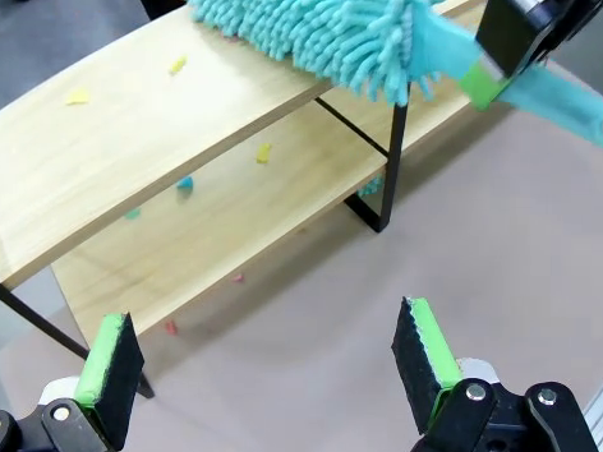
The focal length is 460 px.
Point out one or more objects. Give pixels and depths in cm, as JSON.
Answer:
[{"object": "duster", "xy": [316, 9], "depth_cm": 30.1}, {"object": "shelves", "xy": [100, 161], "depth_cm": 33.4}]

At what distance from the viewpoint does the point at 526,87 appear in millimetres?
228

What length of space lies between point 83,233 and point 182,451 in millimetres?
355

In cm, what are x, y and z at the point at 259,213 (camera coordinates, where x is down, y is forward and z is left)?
(-1.3, 51.5, 4.6)

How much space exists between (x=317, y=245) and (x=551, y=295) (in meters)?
0.356

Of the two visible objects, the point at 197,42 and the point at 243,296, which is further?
the point at 243,296

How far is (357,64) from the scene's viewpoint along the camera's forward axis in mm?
304

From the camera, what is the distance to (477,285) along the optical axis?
62.4 cm

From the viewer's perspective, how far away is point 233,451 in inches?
20.67

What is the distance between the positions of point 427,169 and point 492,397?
671 millimetres

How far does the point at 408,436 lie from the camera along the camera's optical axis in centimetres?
52.5

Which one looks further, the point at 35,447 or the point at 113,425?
the point at 113,425

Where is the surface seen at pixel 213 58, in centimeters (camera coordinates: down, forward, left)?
(-15.0, 39.0, 7.7)

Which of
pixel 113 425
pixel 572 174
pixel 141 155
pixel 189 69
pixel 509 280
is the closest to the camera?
pixel 113 425

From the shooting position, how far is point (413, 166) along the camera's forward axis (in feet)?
2.419

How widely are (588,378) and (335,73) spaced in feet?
1.767

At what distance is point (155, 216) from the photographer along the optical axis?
522mm

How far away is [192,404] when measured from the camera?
0.558 m
